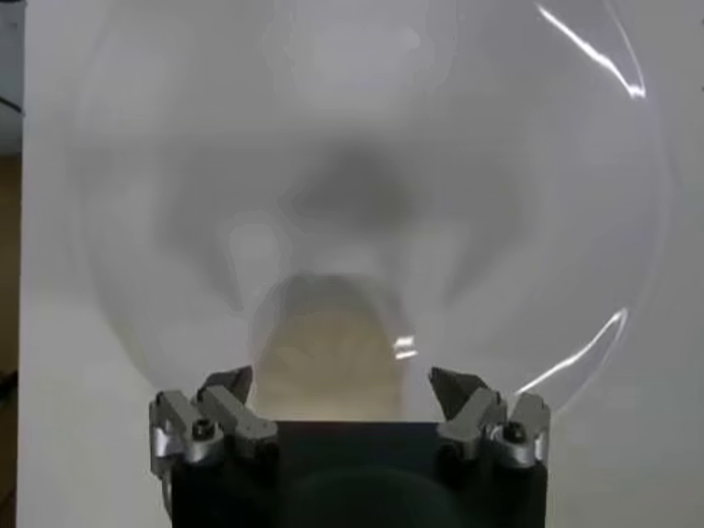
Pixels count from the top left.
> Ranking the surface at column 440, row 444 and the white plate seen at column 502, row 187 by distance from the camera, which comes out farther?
The white plate seen at column 502, row 187
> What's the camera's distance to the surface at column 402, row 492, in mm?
Roughly 127 millimeters
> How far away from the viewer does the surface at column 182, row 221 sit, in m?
Roughly 0.255 meters
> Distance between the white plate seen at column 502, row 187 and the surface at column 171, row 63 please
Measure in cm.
Roughly 19.3 centimeters
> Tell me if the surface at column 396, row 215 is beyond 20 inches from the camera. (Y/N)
N
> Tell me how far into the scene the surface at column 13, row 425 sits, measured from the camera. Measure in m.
Roughly 1.001 meters
